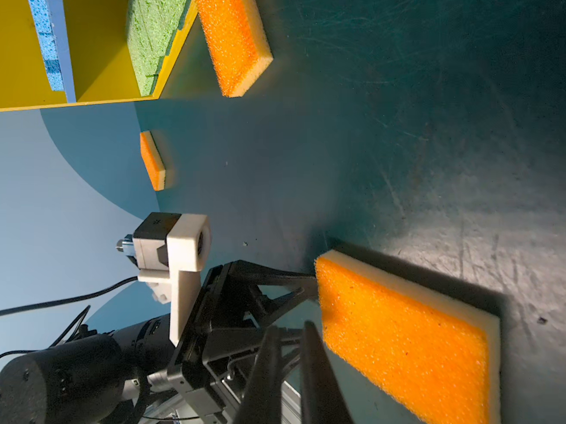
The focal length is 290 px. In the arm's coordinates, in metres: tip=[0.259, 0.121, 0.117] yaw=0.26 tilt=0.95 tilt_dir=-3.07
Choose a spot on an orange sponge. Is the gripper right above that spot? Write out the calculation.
Orange sponge: at (419, 340)
Going straight down, the gripper lands at: (447, 233)
Error right in the image ≈ 0.003 m
Error up in the image ≈ -0.057 m
Image right, in the arm's axes = (cos(yaw), sin(yaw)) = (cos(0.26), sin(0.26)) = (0.966, 0.257)
Image up, in the arm's axes = (-sin(yaw), cos(yaw)) = (-0.257, 0.966)
Move = error right × image right + error up × image up = 0.003 × (0.966, 0.257) + (-0.057) × (-0.257, 0.966) = (0.018, -0.054) m
Goal = tip + move = (0.259, 0.121) + (0.018, -0.054) = (0.277, 0.067) m
Distance to move = √(0.018² + (-0.054)²) = 0.057 m
Lined up (within 0.02 m)? 0.057 ≥ 0.02, so no
